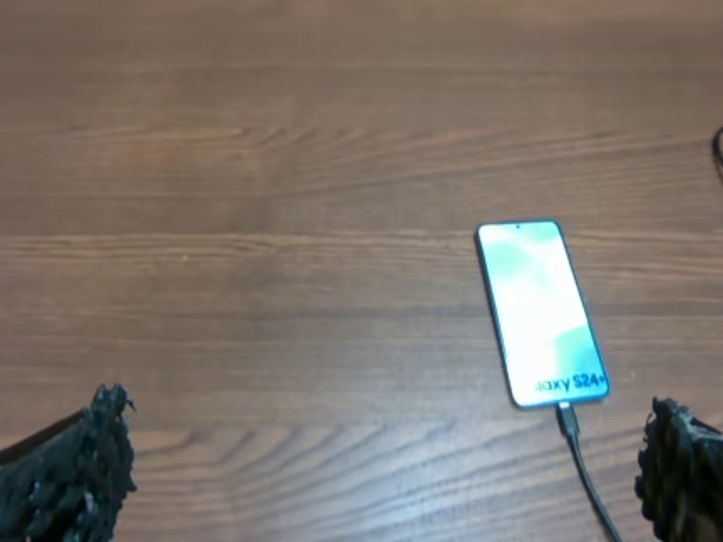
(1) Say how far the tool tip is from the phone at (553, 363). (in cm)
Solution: 34.6 cm
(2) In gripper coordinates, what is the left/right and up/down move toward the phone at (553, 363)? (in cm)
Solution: right: 12.2 cm, then down: 19.3 cm
